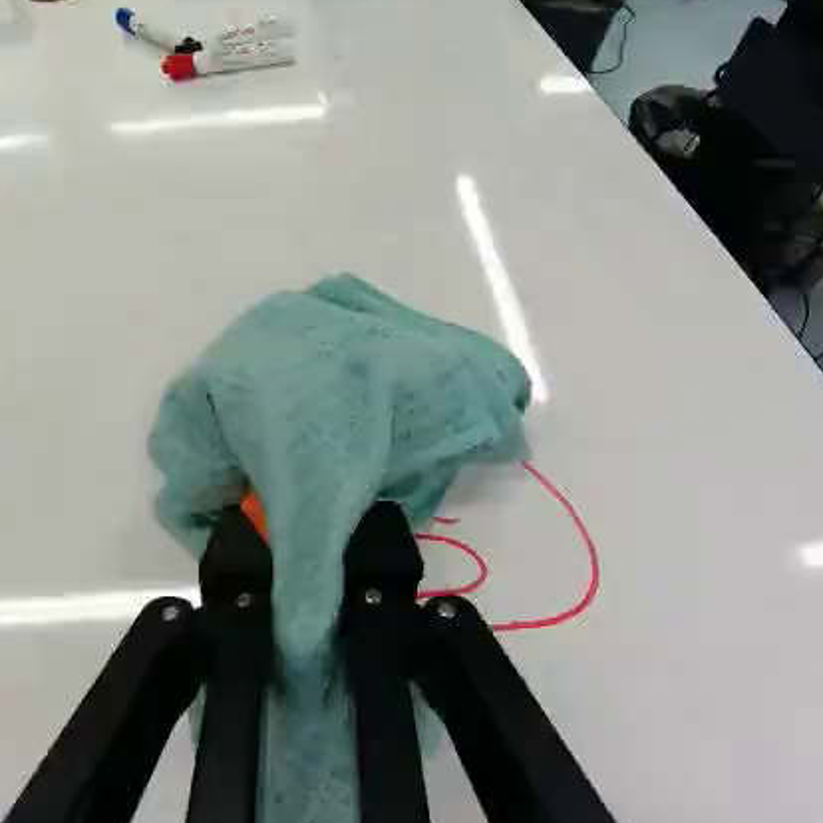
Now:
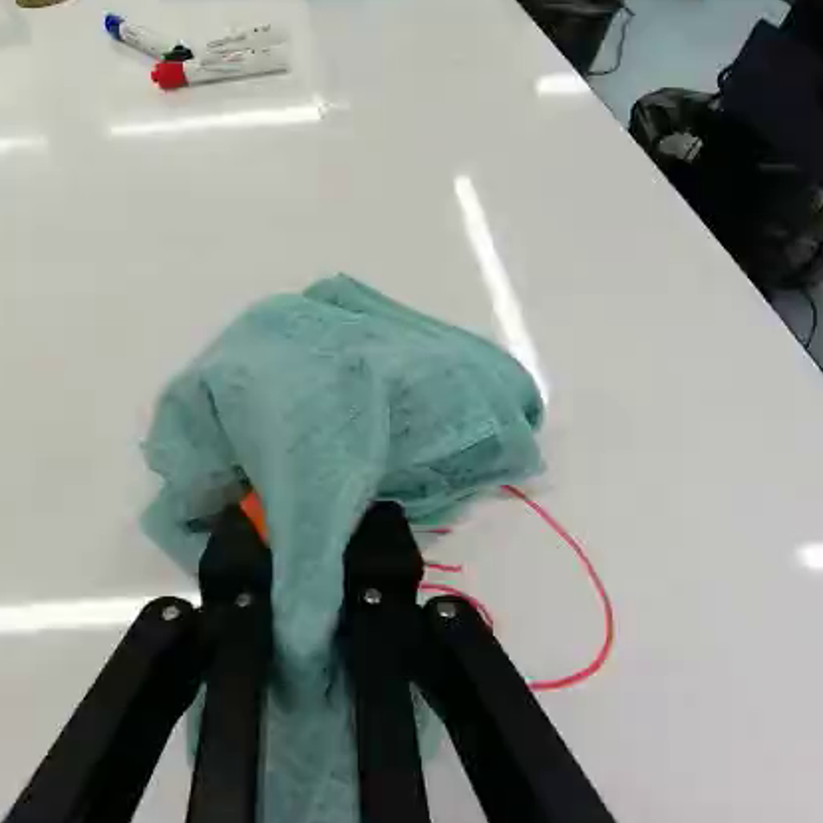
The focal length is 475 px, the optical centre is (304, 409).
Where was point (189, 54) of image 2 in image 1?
[199, 46]
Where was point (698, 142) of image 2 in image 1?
[696, 138]
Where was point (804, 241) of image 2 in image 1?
[801, 238]
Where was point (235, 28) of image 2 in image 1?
[243, 21]
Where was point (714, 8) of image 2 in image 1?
[712, 7]
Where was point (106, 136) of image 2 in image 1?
[113, 132]
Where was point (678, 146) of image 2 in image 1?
[676, 142]
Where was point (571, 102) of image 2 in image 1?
[572, 100]
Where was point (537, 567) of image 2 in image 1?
[528, 520]
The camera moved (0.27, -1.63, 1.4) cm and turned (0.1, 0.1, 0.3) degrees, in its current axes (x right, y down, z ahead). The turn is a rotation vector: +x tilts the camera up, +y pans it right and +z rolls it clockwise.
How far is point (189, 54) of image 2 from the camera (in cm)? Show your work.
In image 1: (199, 46)
Lens distortion: small
With the camera's turn undone = (199, 46) rotated by (-0.1, -0.1, -0.3) degrees = (196, 48)
Shift in x = 196 - 189 = 7 px, too small to triangulate
Depth by eye ≈ 42.1 cm
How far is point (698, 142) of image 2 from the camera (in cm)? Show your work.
In image 1: (696, 138)
Lens distortion: too large to triangulate
Depth by eye ≈ 93.0 cm
